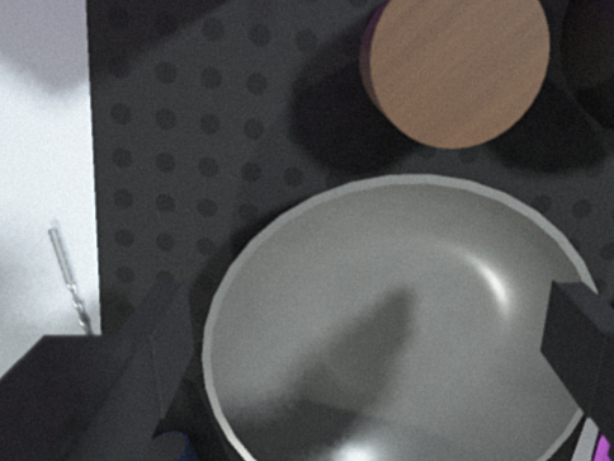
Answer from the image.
Give me the depth of the cylinder at (x=456, y=53).
=> 131 mm
Give me the depth of the bowl at (x=393, y=347).
=> 208 mm
Give me the depth of the spot at (x=256, y=50).
=> 175 mm
